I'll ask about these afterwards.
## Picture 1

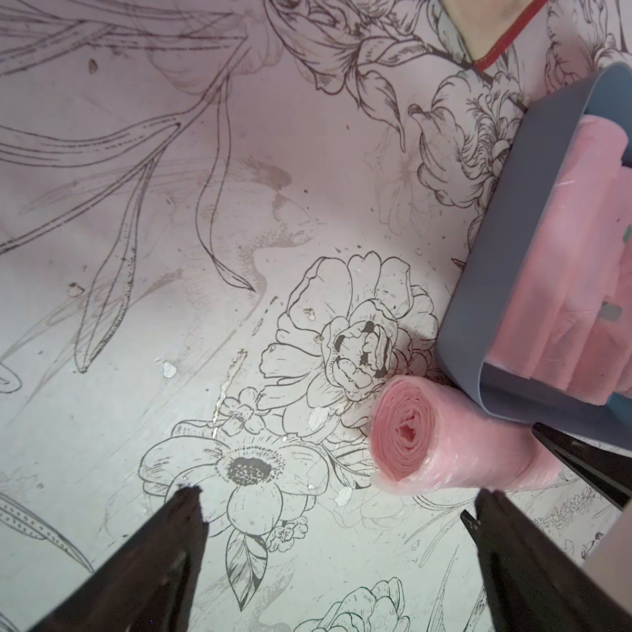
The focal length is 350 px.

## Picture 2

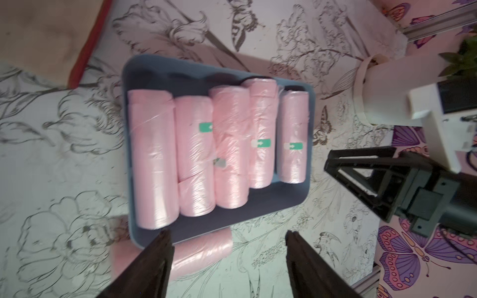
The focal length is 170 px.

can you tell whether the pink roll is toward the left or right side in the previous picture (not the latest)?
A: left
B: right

B

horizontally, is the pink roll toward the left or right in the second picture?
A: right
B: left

B

